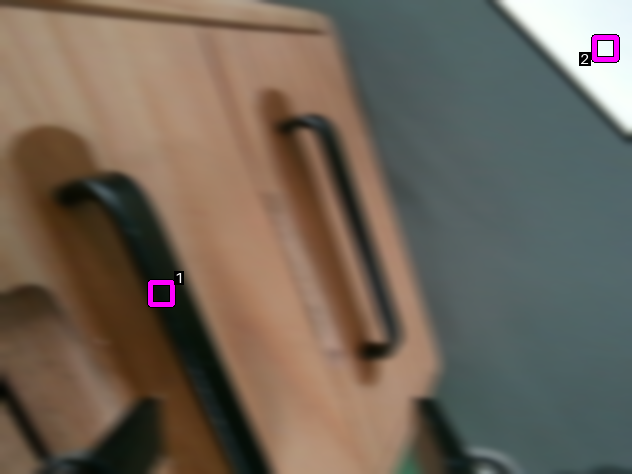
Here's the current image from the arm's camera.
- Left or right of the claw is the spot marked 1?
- Should be left.
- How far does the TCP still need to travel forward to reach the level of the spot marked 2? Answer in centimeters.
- About 14.0 centimetres.
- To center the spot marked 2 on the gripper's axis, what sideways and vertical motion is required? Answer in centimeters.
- Roughly 19.7 centimetres right and 17.1 centimetres up.
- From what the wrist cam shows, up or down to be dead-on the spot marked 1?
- Up from the camera's view.
